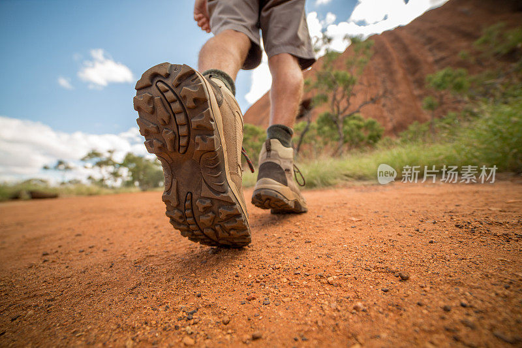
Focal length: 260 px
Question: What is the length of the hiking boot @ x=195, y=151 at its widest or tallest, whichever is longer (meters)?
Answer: 0.290 m

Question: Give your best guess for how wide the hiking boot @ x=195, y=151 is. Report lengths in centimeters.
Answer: 13.0 cm

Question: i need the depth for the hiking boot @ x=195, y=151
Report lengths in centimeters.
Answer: 39.2 cm

